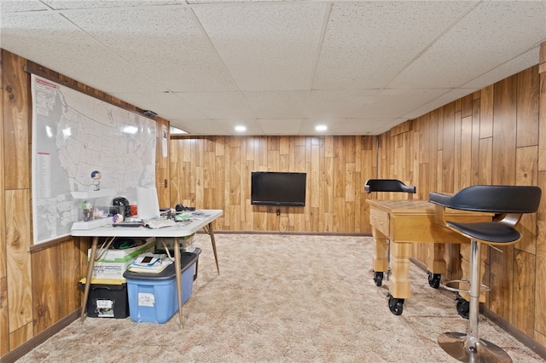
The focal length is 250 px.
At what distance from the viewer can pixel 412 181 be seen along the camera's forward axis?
362 cm

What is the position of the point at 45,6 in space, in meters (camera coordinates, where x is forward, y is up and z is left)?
(1.20, 0.85, 1.10)

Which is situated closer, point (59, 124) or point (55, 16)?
point (55, 16)

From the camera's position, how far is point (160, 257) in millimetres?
2236

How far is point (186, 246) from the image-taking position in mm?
2631

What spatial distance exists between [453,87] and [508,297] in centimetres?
185

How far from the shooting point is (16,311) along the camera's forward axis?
168 cm

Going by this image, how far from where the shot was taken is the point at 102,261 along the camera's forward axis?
2156 millimetres

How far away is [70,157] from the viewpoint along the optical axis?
207 centimetres

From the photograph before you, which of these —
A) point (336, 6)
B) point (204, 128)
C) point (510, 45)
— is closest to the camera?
point (336, 6)

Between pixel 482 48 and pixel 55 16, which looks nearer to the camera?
pixel 55 16

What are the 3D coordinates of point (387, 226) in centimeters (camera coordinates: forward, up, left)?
(223, -40, -103)

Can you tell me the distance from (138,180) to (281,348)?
2.38m

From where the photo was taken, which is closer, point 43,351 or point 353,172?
point 43,351

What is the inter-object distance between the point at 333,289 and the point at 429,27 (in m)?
2.46

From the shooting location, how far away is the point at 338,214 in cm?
512

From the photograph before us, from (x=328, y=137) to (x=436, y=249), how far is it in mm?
2958

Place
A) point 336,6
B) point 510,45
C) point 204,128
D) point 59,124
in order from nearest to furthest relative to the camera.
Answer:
point 336,6 < point 510,45 < point 59,124 < point 204,128

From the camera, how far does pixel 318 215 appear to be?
5133 mm

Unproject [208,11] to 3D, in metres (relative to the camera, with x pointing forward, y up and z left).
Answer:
(1.23, 0.85, 0.32)

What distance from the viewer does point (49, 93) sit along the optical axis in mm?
1900

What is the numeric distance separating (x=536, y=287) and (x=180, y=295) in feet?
8.72

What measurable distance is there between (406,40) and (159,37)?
1.47 metres
